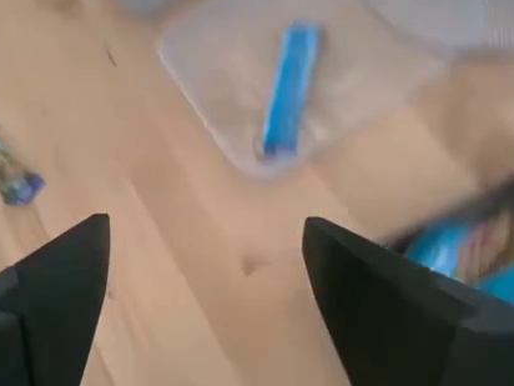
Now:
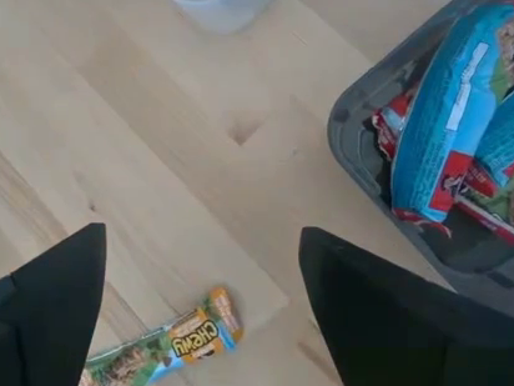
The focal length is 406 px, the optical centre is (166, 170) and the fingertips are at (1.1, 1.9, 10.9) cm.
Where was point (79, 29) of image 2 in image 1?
[138, 144]
